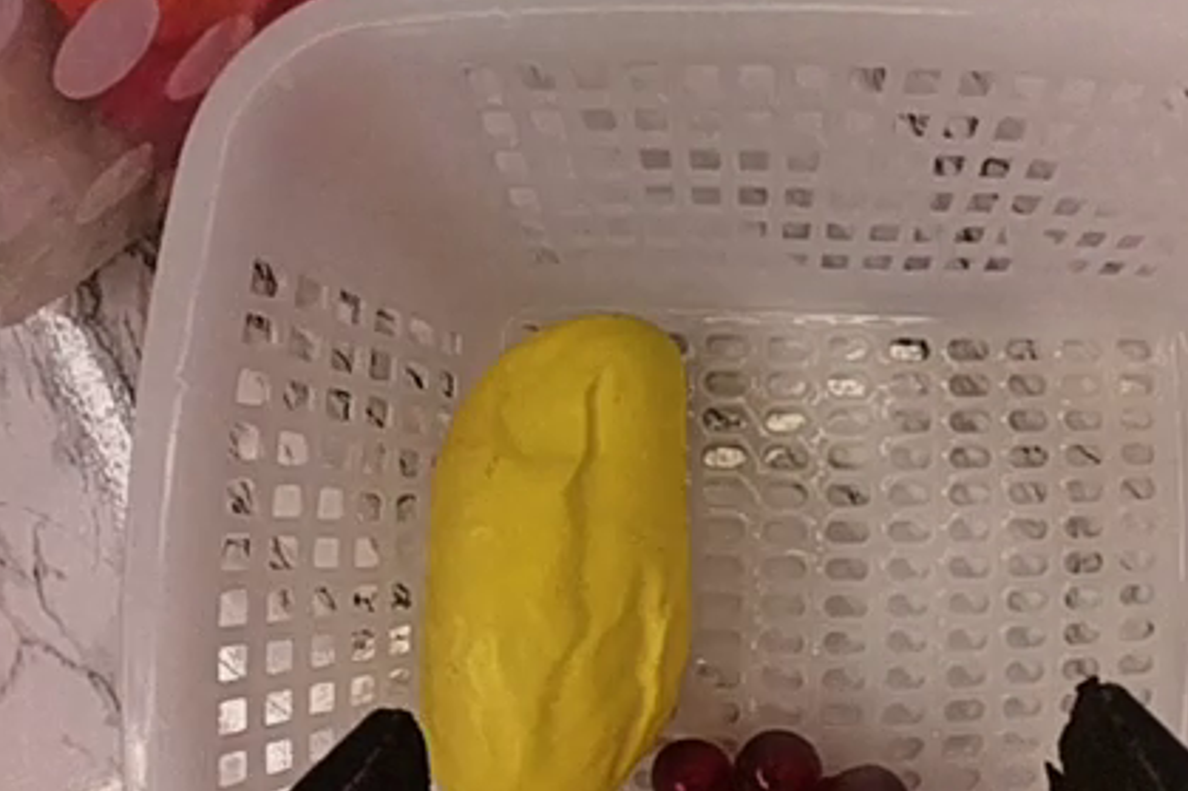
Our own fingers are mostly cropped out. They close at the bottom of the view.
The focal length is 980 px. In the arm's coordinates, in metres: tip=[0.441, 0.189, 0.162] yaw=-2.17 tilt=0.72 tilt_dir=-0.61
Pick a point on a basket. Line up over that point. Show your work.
Basket: pixel (1098, 310)
Where the gripper would land: (723, 627)
Offset right in the picture ≈ 0.100 m
Offset up in the picture ≈ 0.079 m
Picture right, in the arm's axes = (cos(yaw), sin(yaw)) = (cos(-2.17), sin(-2.17)) = (-0.564, -0.826)
Picture up, in the arm's axes = (-sin(yaw), cos(yaw)) = (0.826, -0.564)
Move = offset right * picture right + offset up * picture up = 0.100 * (-0.564, -0.826) + 0.079 * (0.826, -0.564) = (0.009, -0.127) m
Goal = tip + move = (0.441, 0.189) + (0.009, -0.127) = (0.450, 0.062) m
Distance to move = sqrt(0.009^2 + (-0.127)^2) = 0.127 m
Already lined up (within 0.02 m)? 0.127 >= 0.02, so no
